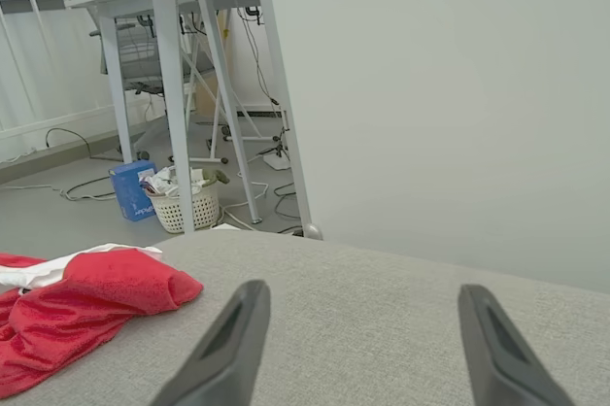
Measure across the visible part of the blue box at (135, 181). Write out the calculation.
Actual span ≈ 20.3 cm
Endpoints: (130, 163), (145, 216)
Apparent span = √((145 - 130)² + (216 - 163)²) = 55 px
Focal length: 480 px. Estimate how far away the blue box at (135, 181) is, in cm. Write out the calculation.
Distance = focal length · actual span / apparent span = 480 · 20.3 / 55 = 177.2 cm
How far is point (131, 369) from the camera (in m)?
0.366
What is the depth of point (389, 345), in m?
0.349
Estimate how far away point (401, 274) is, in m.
0.454
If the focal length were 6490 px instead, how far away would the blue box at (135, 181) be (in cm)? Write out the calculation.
Distance = focal length · actual span / apparent span = 6490 · 20.3 / 55 = 2395.4 cm
